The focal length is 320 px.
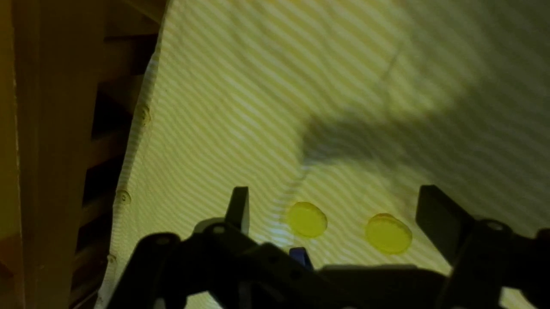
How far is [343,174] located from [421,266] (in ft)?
0.29

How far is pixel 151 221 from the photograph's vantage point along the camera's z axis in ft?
1.10

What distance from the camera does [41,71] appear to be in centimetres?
18.4

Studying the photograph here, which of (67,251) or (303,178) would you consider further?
(67,251)

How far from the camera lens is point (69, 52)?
199 mm

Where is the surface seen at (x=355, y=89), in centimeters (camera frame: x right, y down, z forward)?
(4.9, -4.2, 19.5)

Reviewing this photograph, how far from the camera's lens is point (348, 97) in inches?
7.85

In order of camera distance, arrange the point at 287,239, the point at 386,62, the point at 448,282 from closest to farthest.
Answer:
1. the point at 448,282
2. the point at 386,62
3. the point at 287,239

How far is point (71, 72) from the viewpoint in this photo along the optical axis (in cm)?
21.0

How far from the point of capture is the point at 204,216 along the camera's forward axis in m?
0.30

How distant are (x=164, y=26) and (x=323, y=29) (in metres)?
0.13

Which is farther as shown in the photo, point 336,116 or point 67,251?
point 67,251

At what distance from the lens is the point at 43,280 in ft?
1.10

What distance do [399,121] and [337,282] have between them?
0.435 feet

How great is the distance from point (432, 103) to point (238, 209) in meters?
0.13

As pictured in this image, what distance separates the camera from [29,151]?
21.1cm

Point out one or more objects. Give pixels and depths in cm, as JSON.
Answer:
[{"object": "wooden bed rail", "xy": [56, 128], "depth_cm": 22.5}]

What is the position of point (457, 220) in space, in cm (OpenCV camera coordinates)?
(7.2, 2.5, 12.6)
